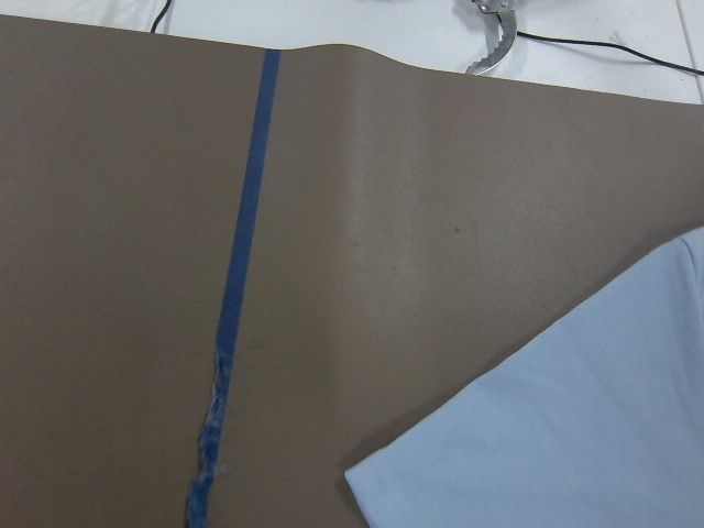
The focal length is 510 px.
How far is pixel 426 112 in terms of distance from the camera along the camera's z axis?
12.85 inches

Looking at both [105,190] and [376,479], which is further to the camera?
[105,190]

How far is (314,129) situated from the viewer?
0.312 m

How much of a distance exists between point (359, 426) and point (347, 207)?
0.397ft

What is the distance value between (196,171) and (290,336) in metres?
0.111

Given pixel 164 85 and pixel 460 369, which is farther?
pixel 164 85

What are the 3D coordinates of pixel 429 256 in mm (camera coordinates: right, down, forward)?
(44, -6, 289)

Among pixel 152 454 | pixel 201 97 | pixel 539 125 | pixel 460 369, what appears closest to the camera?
pixel 152 454

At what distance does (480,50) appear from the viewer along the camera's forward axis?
49.1 cm

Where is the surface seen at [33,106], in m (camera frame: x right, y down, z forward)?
(-0.186, -0.094, 0.298)

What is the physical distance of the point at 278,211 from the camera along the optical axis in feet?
0.947

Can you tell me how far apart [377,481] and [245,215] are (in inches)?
6.10

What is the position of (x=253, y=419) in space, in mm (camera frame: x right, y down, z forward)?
(-47, 73, 245)

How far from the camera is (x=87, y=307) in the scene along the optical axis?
0.843 feet

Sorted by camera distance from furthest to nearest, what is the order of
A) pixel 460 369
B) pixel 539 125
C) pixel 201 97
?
pixel 539 125
pixel 201 97
pixel 460 369

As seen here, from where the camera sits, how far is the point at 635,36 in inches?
20.55

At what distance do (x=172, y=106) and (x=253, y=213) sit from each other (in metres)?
0.088

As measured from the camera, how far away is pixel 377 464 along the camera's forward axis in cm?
24.3

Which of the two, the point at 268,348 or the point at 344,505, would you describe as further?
the point at 268,348

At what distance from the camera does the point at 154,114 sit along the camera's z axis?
0.304m

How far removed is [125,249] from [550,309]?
233 mm

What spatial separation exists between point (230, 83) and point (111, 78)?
2.79 inches

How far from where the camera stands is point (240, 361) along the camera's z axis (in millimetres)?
255
